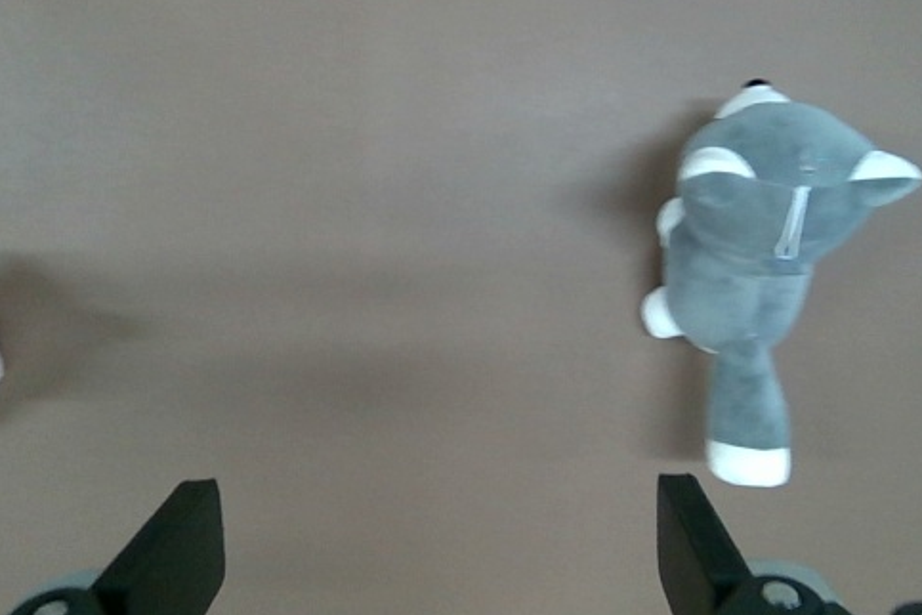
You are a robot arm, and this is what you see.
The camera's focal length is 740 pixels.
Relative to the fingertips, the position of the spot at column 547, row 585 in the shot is lower.
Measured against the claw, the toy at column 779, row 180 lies right.
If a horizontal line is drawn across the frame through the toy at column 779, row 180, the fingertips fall below it.
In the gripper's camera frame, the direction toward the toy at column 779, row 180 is up.
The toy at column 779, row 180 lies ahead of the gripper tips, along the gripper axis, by 27.4cm.
